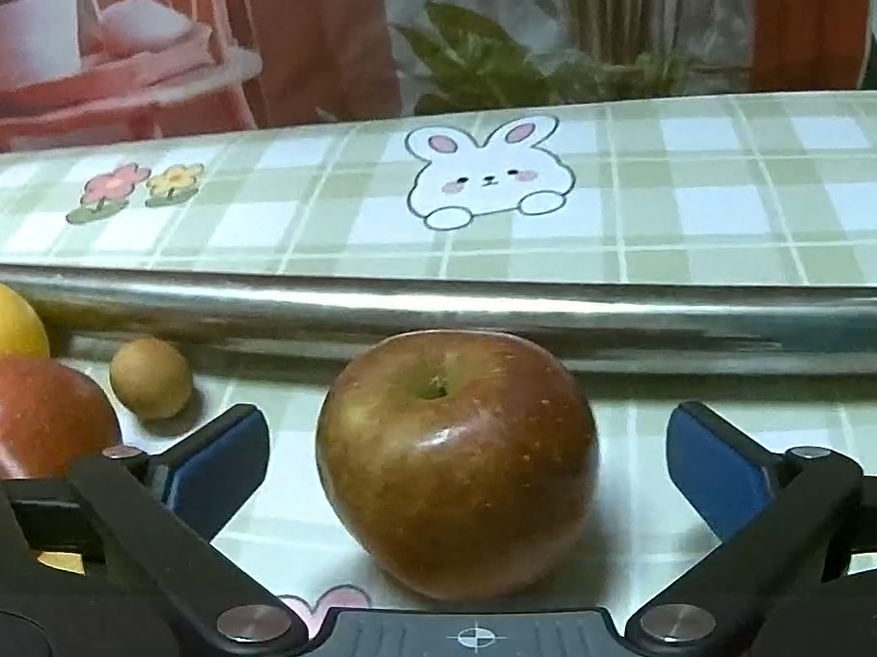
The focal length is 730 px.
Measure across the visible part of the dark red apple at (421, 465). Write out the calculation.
Actual size: about 5.8 cm
Edge pixels: (317, 465), (595, 465)
Size in the image = 595 - 317 = 278 px
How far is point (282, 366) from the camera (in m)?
0.234
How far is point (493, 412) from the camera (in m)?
0.139
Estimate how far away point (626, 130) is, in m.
0.327
